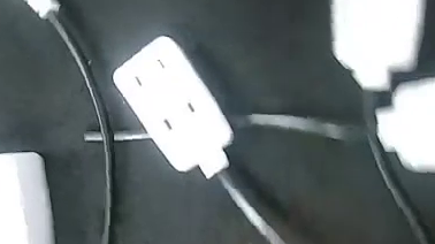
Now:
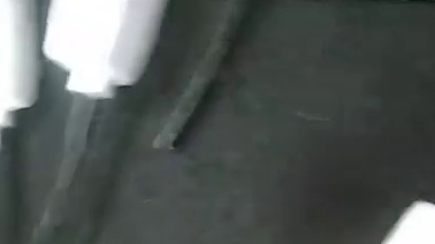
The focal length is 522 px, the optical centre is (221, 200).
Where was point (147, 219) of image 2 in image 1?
out of view
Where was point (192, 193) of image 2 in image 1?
out of view
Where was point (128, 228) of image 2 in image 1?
out of view
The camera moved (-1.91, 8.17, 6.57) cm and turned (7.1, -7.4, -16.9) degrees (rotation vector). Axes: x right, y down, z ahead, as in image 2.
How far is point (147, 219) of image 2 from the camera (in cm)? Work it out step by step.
Same point in image 1: out of view, so can't triangulate
Depth by eye: about 17.6 cm
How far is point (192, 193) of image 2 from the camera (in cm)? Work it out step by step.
Same point in image 1: out of view, so can't triangulate
Depth by eye: about 17.2 cm
